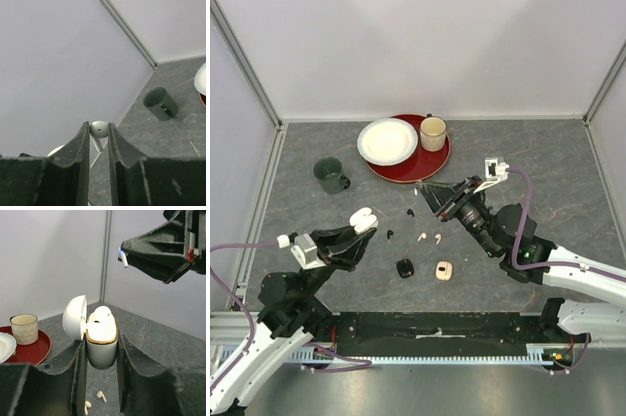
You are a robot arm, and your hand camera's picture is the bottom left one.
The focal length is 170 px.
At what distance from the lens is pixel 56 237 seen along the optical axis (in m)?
0.759

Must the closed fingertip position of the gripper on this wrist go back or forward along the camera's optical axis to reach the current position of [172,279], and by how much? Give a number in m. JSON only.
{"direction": "forward", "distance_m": 0.105}

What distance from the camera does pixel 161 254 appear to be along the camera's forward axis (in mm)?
212

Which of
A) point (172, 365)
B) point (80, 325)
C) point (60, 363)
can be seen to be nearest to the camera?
point (60, 363)

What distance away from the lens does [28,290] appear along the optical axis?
0.740 metres

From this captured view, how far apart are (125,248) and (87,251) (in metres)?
0.758

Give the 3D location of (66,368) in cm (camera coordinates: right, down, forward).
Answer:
(-1.6, 2.4, 7.3)

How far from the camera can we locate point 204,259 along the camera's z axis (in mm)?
235

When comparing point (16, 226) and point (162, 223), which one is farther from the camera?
point (162, 223)

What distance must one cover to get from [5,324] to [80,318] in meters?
0.705

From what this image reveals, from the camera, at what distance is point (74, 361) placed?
8.5 centimetres

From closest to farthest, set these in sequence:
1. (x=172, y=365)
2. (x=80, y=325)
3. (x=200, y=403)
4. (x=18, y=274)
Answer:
1. (x=200, y=403)
2. (x=80, y=325)
3. (x=172, y=365)
4. (x=18, y=274)

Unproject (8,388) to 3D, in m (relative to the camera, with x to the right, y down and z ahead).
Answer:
(-0.018, 0.014, 0.031)

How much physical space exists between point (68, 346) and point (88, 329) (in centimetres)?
52.5

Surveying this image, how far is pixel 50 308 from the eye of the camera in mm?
859

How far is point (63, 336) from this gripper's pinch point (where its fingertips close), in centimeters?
56.2

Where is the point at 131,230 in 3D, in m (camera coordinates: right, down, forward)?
(0.150, -0.435, 0.880)

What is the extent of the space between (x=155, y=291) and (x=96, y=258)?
0.393 m

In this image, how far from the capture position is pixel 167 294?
2.756 ft

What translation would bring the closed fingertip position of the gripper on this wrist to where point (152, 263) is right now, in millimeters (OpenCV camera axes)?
(70, -90, 91)

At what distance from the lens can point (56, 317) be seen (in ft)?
2.719

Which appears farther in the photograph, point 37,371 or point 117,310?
point 117,310

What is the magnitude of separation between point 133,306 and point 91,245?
422 mm

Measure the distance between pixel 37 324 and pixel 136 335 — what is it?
1.342ft

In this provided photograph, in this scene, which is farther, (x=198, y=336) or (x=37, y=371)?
(x=198, y=336)

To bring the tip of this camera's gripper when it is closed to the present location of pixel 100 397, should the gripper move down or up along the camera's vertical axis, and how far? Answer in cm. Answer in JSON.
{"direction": "down", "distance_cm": 19.8}

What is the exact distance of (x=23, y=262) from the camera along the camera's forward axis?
686 millimetres
